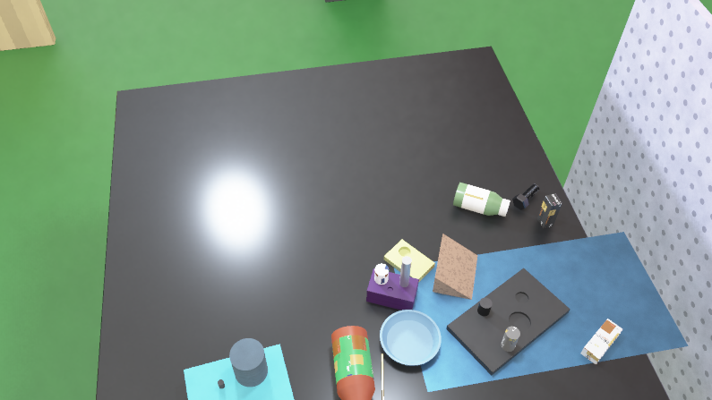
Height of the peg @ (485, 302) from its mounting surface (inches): 1 inch
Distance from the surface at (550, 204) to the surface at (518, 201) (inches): 3 inches
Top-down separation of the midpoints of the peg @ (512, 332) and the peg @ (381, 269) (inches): 8 inches
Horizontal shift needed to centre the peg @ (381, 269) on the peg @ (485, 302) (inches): 7 inches
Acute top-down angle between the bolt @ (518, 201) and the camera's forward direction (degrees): 43 degrees
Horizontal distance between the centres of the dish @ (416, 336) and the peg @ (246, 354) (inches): 10 inches
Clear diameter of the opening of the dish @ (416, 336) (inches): 3 inches
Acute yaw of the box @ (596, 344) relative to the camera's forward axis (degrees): 43 degrees
